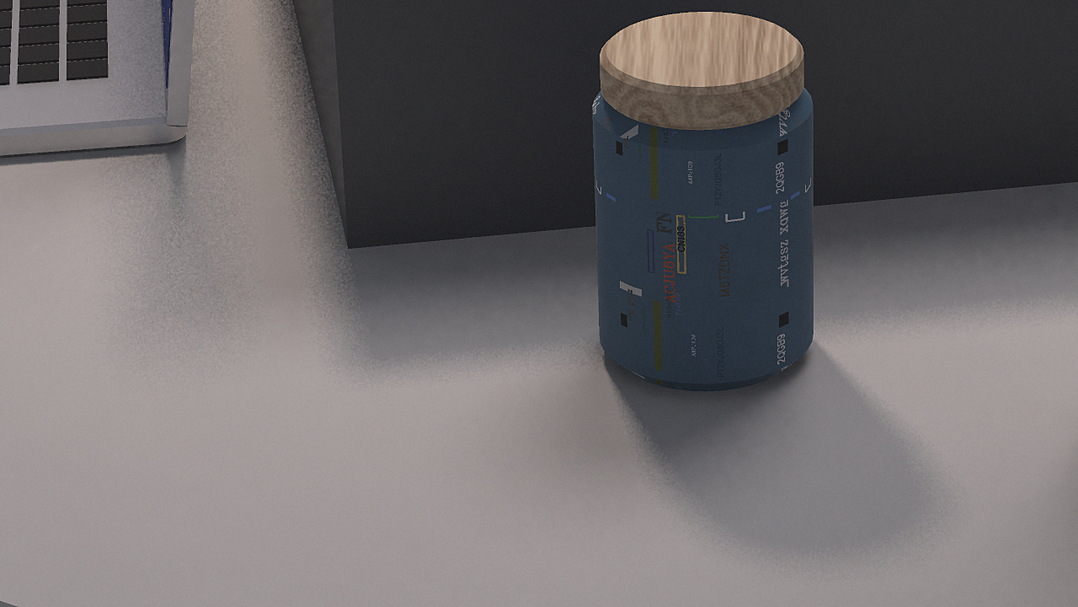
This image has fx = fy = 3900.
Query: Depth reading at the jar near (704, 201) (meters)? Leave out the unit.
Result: 1.25
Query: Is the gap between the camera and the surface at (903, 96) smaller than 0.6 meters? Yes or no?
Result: no
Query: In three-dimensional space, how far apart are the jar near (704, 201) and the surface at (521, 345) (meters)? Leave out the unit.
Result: 0.10
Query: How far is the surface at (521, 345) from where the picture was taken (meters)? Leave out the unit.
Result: 1.32
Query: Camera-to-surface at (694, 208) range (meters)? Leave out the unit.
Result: 1.25
